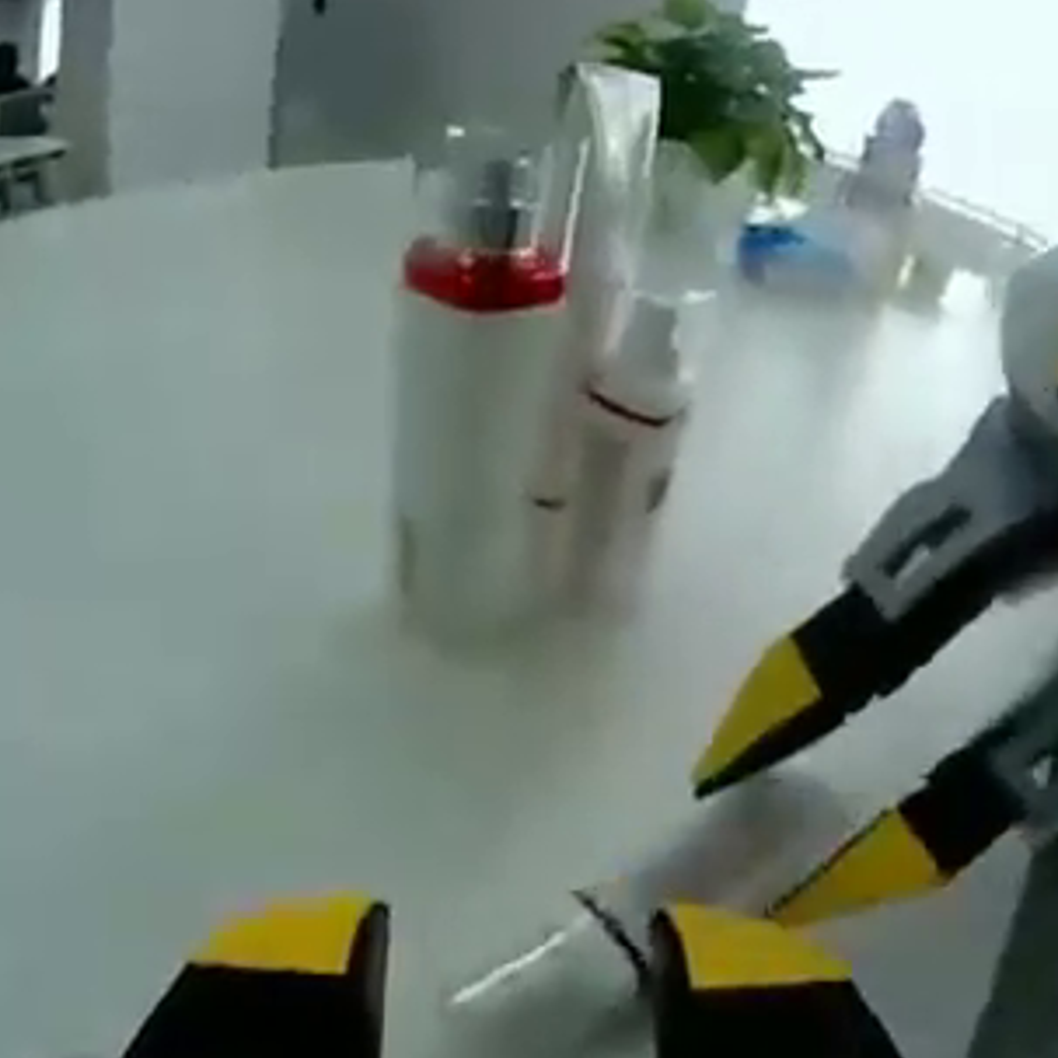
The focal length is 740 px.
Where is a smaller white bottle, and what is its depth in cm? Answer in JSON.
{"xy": [633, 413], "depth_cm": 22.9}
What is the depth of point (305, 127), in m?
2.822
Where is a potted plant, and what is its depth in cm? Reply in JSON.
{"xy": [741, 141], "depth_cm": 82.1}
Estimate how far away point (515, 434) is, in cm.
21.3
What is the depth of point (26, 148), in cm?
171.8
